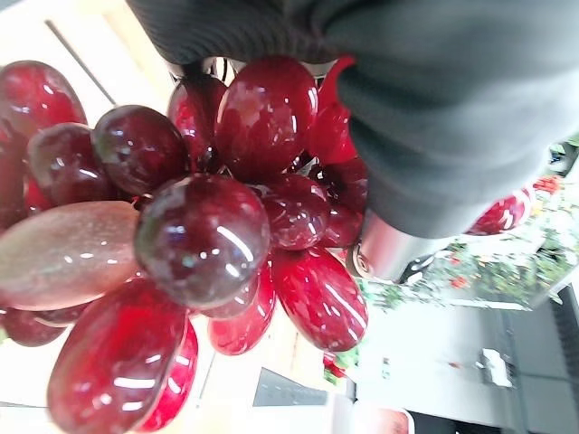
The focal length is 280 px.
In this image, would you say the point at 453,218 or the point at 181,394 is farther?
the point at 181,394

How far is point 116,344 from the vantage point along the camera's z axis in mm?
63

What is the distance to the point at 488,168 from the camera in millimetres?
59

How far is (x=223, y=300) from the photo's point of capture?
64mm

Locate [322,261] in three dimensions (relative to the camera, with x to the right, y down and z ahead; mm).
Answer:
(8, 9, 87)

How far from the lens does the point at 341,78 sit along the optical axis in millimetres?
64

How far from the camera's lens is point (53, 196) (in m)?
0.077

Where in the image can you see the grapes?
[209, 235]

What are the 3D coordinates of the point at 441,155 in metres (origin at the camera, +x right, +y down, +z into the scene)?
(0.029, -0.016, 0.058)

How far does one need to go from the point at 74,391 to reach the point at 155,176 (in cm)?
5.2

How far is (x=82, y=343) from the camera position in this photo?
64mm

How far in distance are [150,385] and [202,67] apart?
3.60 inches

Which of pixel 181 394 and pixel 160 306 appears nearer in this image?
pixel 160 306

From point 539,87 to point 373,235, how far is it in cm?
4.4

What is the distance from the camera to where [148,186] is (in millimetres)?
75

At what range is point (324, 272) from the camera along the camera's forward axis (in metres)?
0.085

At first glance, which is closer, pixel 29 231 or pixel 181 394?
pixel 29 231
